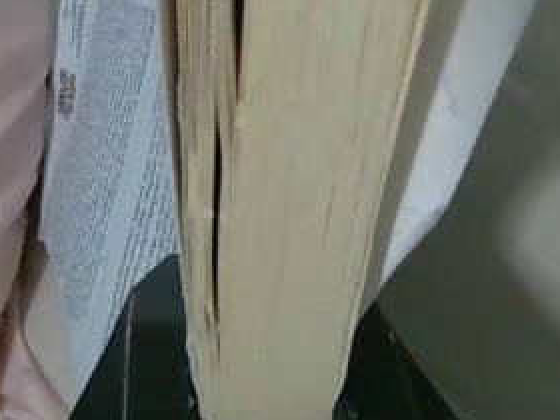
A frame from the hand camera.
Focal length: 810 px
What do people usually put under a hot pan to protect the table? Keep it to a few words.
a trivet or heat mat
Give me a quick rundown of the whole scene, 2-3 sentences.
A thick book with yellowed pages fills the middle of the view, page edges toward the camera, with dark gripper fingers at the bottom. On the left there's a sheet covered in small print next to something pale pink. The right side shows a white edge and a plain, blurry grey-green surface.
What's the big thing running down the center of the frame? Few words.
a thick book with yellowed pages
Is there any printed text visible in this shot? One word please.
Yes
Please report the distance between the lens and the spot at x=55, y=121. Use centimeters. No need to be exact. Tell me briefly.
The spot at x=55, y=121 sits about 25 centimetres away.
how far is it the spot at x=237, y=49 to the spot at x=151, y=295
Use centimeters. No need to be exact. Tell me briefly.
roughly 3 centimetres
